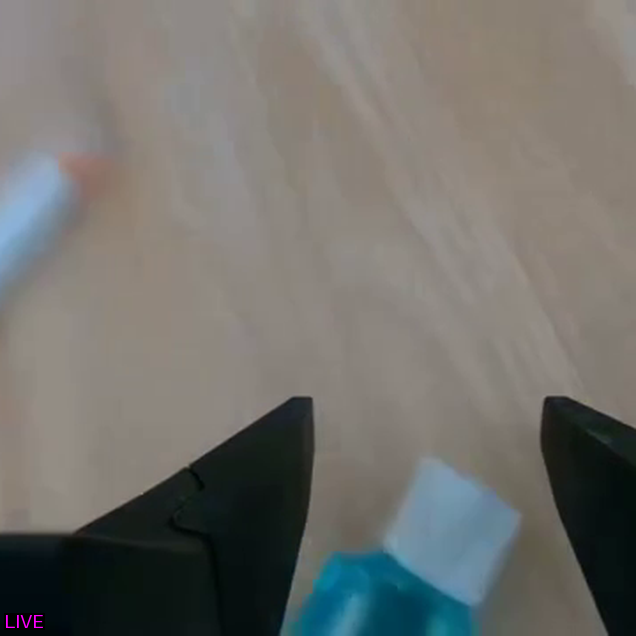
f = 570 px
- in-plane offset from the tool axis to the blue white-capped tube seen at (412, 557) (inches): left by 0.1 and down by 1.4
